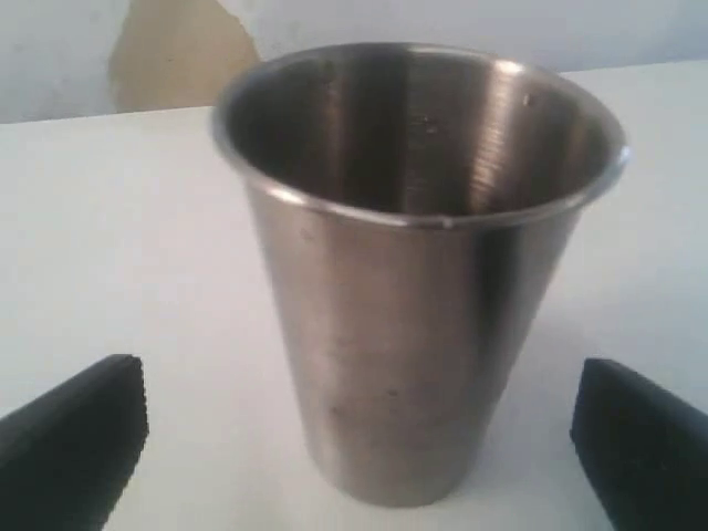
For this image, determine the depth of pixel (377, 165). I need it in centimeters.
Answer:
I'd say 18.1cm.
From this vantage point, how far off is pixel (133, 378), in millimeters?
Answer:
Looks like 112mm.
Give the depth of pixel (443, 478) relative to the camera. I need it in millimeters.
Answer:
Pixel (443, 478) sits about 177mm away.
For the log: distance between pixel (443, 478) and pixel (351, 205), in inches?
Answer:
Roughly 3.7in in a straight line.
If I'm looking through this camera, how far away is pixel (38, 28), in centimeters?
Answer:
About 40.1cm.
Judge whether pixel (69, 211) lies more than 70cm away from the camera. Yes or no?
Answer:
no
